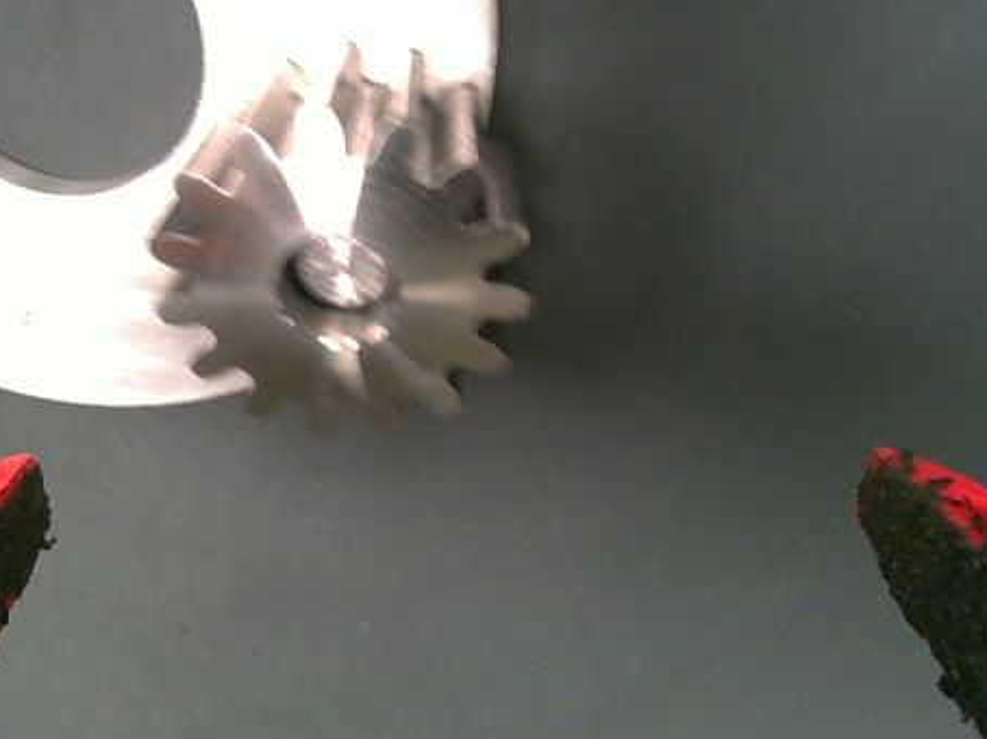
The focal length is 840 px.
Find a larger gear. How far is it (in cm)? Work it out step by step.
Location: (338, 231)
Opposite edges: (160, 257), (521, 220)
Apparent size = sqrt((521 - 160)**2 + (257 - 220)**2) = 363 px
Actual size ~ 4.7 cm
Depth = focal length * actual size / apparent size = 840 * 4.7 / 363 = 10.9 cm
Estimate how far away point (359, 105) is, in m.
0.110
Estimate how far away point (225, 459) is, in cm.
17.3
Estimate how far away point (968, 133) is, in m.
0.136
